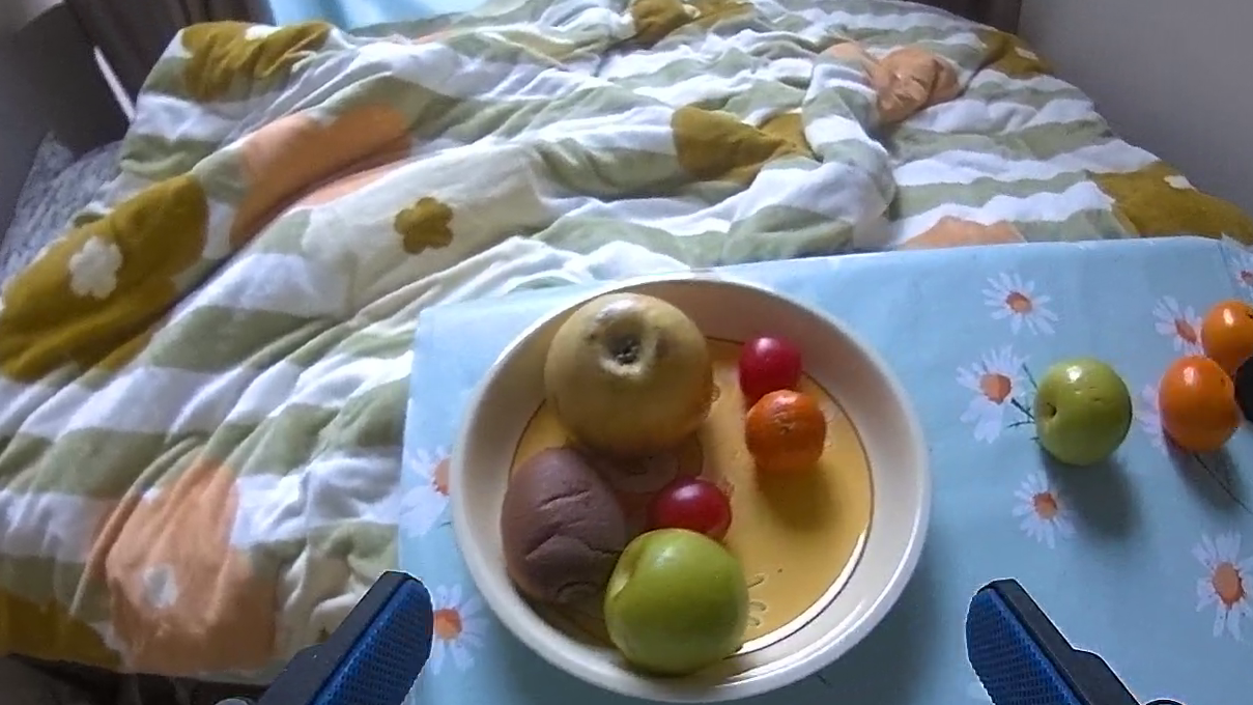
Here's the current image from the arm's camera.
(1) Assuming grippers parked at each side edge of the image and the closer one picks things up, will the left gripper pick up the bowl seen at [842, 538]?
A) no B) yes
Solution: A
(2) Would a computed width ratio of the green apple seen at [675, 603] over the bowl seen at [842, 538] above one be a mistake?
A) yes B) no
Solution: A
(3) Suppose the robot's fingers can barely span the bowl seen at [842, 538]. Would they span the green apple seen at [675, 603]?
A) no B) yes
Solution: B
